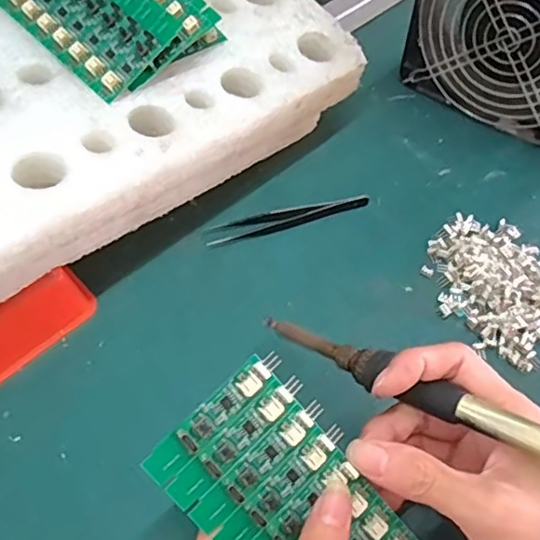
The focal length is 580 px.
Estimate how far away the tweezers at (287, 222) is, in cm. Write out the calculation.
Opposite edges: (206, 242), (369, 200)
Real span across the line of sight ≈ 11.8 cm
Span in the image = √((369 - 206)² + (242 - 200)²) = 168 px
Depth = focal length × real span / span in the image = 580 × 11.8 / 168 = 40.7 cm
